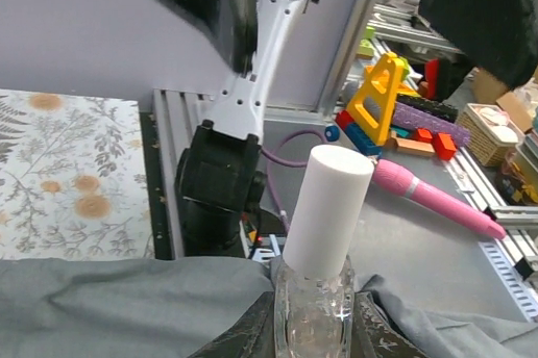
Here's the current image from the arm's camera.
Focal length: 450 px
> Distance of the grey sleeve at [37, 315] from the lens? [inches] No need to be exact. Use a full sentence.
In camera coordinates, the grey sleeve at [37, 315] has a depth of 15 inches.
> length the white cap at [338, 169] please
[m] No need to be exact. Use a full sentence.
The physical length of the white cap at [338, 169] comes to roughly 0.03 metres.
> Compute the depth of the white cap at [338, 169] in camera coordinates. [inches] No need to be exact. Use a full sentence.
The white cap at [338, 169] sits 4 inches from the camera.
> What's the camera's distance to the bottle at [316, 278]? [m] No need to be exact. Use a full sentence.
Seen from the camera, the bottle at [316, 278] lies at a depth of 0.11 metres.
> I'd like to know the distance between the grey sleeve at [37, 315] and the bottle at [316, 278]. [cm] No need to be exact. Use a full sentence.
A string stretched from the grey sleeve at [37, 315] to the bottle at [316, 278] would measure 38 centimetres.
